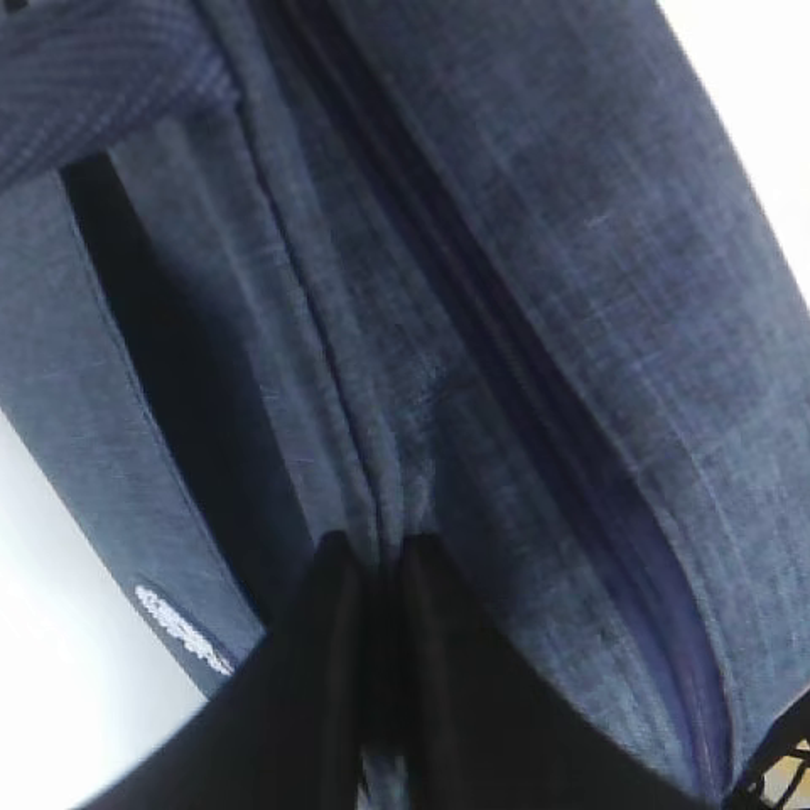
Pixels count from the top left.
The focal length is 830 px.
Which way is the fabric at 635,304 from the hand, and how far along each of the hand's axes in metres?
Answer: That's 0.034 m to the right, 0.042 m up and 0.007 m forward.
